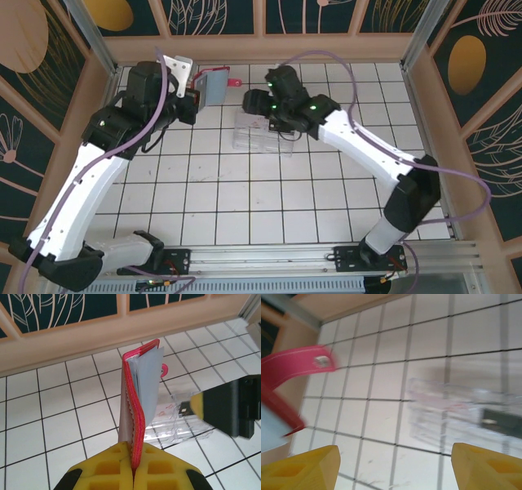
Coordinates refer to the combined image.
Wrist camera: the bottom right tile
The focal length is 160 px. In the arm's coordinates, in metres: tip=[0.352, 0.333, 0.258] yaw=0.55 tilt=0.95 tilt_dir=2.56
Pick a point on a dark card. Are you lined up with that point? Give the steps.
Dark card: pixel (501, 422)
Where the gripper would land, going straight down: (463, 452)
Error right in the picture ~ 0.064 m
Error up in the picture ~ 0.036 m
Picture right, in the arm's axes = (cos(yaw), sin(yaw)) = (cos(0.55), sin(0.55)) = (0.853, 0.523)
Picture up, in the arm's axes = (-sin(yaw), cos(yaw)) = (-0.523, 0.853)
Move = error right * picture right + error up * picture up = 0.064 * (0.853, 0.523) + 0.036 * (-0.523, 0.853) = (0.036, 0.064) m
New position = tip + move = (0.352, 0.333) + (0.036, 0.064) = (0.388, 0.397) m
Distance to move = sqrt(0.036**2 + 0.064**2) = 0.073 m
Lined up (within 0.02 m)? 0.073 >= 0.02, so no
